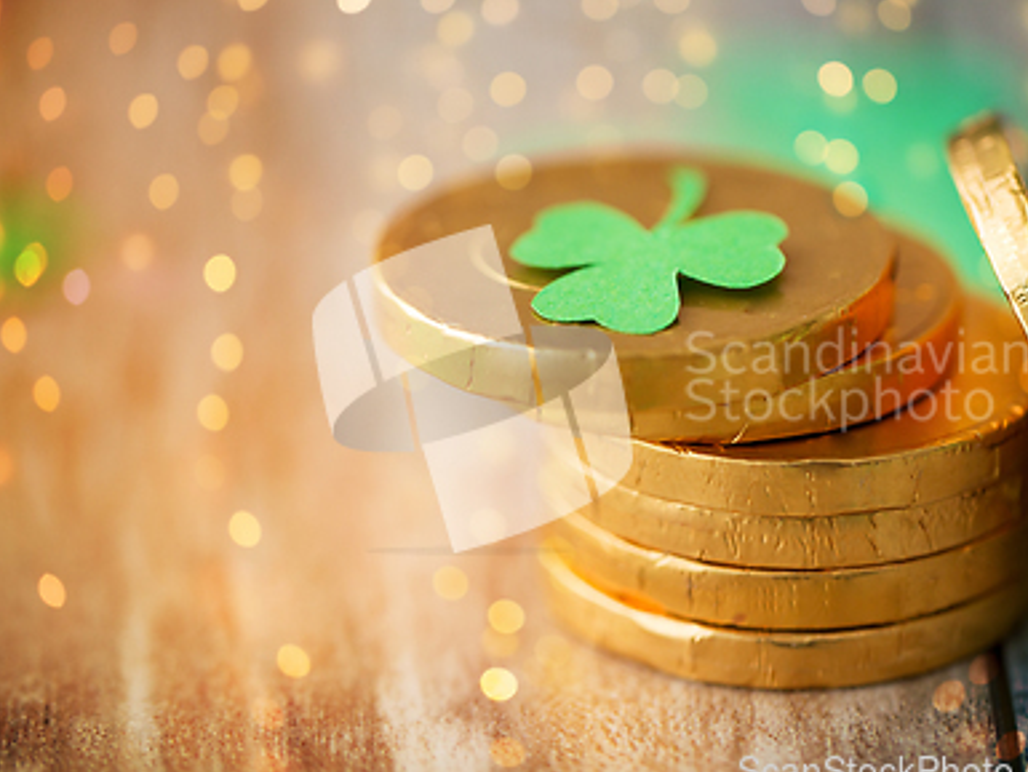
What distance is the gold foil wrapper at <783, 647> from the camera at? Use a full sentence.
Answer: Relative to the camera, the gold foil wrapper at <783, 647> sits at a depth of 0.119 metres.
In this photo, does the stack of gold coin at <786, 447> lie less than 0.3 metres from the point the shot was taken from? (Y/N)
Answer: Y.
Please report how much more distance separates the camera from the point at <989, 30> than from the green paper shamrock at <644, 257>. Use a full sentence.
Answer: The point at <989, 30> is more remote from the camera than the green paper shamrock at <644, 257> by 0.032 metres.
Depth to the gold coin at <708, 319>, please. Tell me briefly.
Answer: The gold coin at <708, 319> sits 0.118 metres from the camera.
How far into the scene is the point at <369, 316>, counting from the camera? Use a full sentence.
Answer: The z-distance from the camera to the point at <369, 316> is 0.126 metres.
does the point at <866, 292> sit further than 0.3 metres away from the lens
(Y/N)
Answer: N.
Could you tell me how far apart the gold foil wrapper at <783, 647> and the stack of gold coin at <786, 447> really are? Use a full sentence.
Answer: The distance from the gold foil wrapper at <783, 647> to the stack of gold coin at <786, 447> is 0.015 metres.
Depth estimate for the point at <345, 166>, please. Use a full sentence.
Answer: Relative to the camera, the point at <345, 166> sits at a depth of 0.166 metres.
